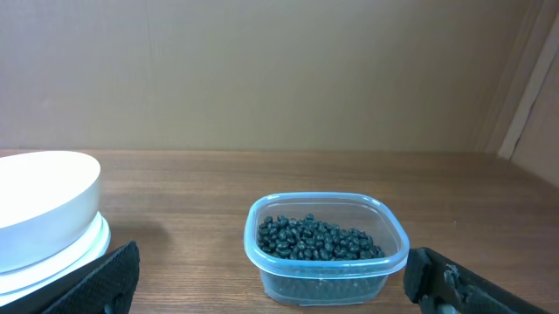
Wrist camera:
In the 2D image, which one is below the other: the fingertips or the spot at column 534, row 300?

The spot at column 534, row 300.

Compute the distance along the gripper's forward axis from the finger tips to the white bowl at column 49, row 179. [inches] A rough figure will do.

10 inches.

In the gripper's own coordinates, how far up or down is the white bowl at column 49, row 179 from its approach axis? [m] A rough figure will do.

0.11 meters down.

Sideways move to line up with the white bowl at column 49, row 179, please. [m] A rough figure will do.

0.30 meters to the left.

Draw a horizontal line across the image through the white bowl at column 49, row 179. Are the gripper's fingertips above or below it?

Below.

